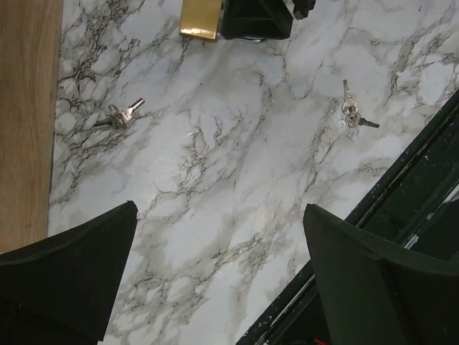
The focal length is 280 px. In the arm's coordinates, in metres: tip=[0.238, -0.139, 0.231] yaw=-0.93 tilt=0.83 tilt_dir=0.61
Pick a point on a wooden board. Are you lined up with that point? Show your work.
Wooden board: at (31, 21)
Going straight down, the gripper lands at: (222, 183)
Error right in the image ≈ -0.225 m
Error up in the image ≈ 0.195 m
Image right, in the arm's axes = (cos(yaw), sin(yaw)) = (cos(-0.93), sin(-0.93)) = (0.598, -0.802)
Image up, in the arm's axes = (-sin(yaw), cos(yaw)) = (0.802, 0.598)
Move = error right × image right + error up × image up = -0.225 × (0.598, -0.802) + 0.195 × (0.802, 0.598) = (0.022, 0.297) m
Goal = tip + move = (0.238, -0.139) + (0.022, 0.297) = (0.260, 0.158) m
Distance to move = √(0.022² + 0.297²) = 0.298 m
Lined up (within 0.02 m)? 0.298 ≥ 0.02, so no
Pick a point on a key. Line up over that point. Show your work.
Key: at (349, 107)
Going straight down, the gripper lands at: (222, 183)
Error right in the image ≈ 0.165 m
Error up in the image ≈ 0.098 m
Image right, in the arm's axes = (cos(yaw), sin(yaw)) = (cos(-0.93), sin(-0.93)) = (0.598, -0.802)
Image up, in the arm's axes = (-sin(yaw), cos(yaw)) = (0.802, 0.598)
Move = error right × image right + error up × image up = 0.165 × (0.598, -0.802) + 0.098 × (0.802, 0.598) = (0.177, -0.074) m
Goal = tip + move = (0.238, -0.139) + (0.177, -0.074) = (0.415, -0.213) m
Distance to move = √(0.177² + (-0.074)²) = 0.192 m
Lined up to begin with (within 0.02 m)? 0.192 ≥ 0.02, so no
